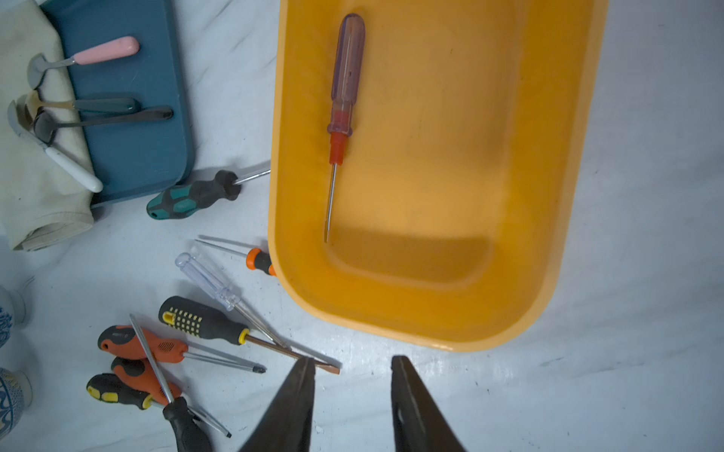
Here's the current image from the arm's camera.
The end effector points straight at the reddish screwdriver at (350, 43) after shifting 0.2 centimeters left and 11.7 centimeters up.
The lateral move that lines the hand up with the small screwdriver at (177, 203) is 16.4 centimeters left.
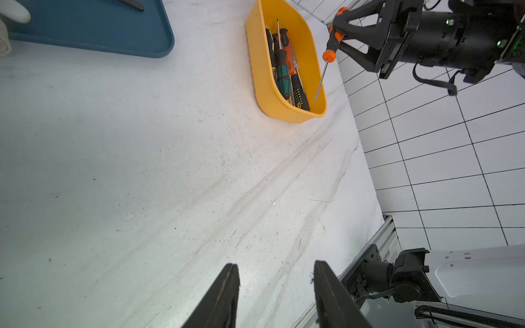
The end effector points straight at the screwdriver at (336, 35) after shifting 8.9 centimeters right and 12.1 centimeters up.
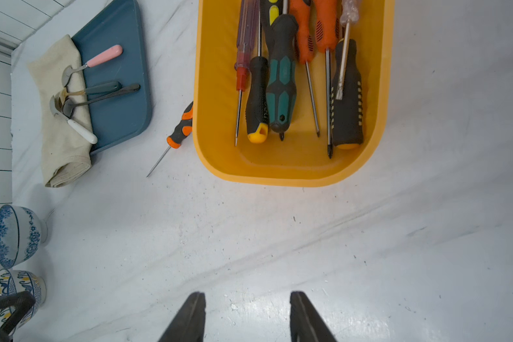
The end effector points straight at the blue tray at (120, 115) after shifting 21.6 centimeters left and 1.4 centimeters up.
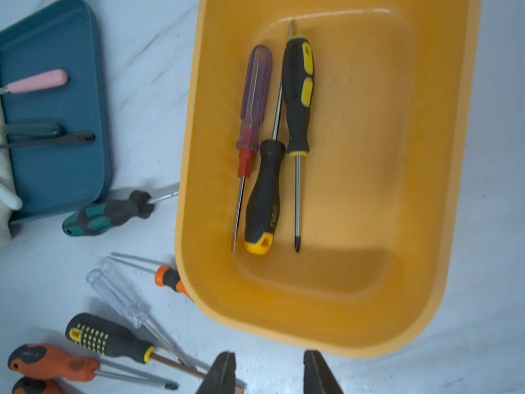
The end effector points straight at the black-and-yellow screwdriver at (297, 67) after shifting 2.0 centimeters right and 10.2 centimeters up.
